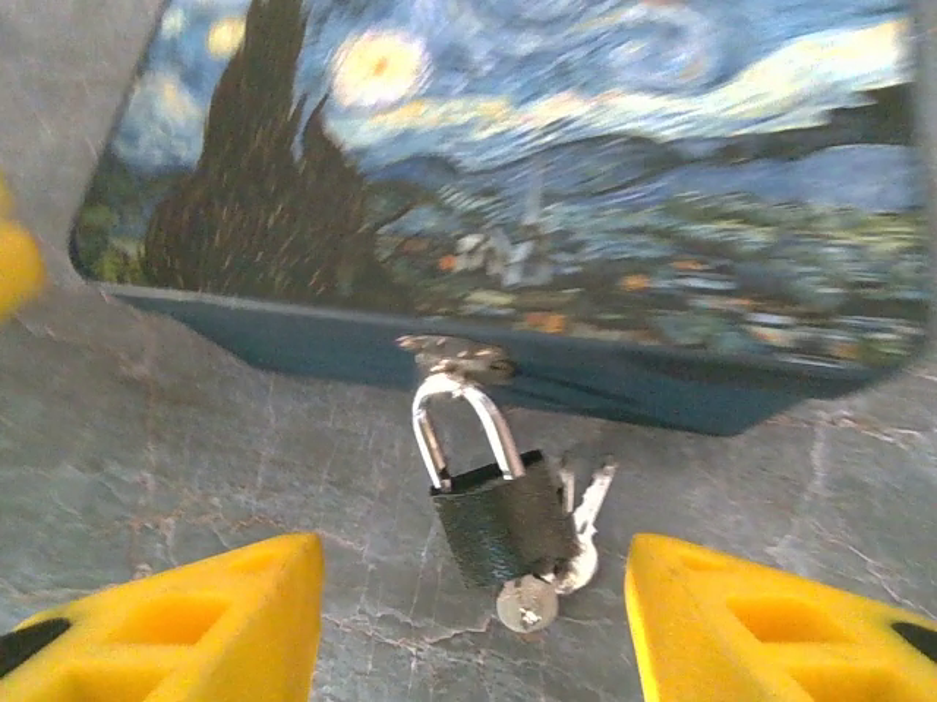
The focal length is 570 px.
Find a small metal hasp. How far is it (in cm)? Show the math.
Location: (486, 364)
Edges: (407, 350), (514, 369)
Apparent span = √((514 − 407)² + (369 − 350)²) = 109 px
True span ≈ 2.4 cm
Depth = focal length × true span / apparent span = 570 × 2.4 / 109 = 12.6 cm
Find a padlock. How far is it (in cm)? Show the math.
Location: (508, 527)
Edges: (431, 496), (542, 456)
Apparent span = √((542 − 431)² + (496 − 456)²) = 118 px
True span ≈ 3.1 cm
Depth = focal length × true span / apparent span = 570 × 3.1 / 118 = 15.0 cm
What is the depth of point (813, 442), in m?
0.166
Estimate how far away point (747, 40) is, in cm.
12.1
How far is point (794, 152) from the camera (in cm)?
11.2
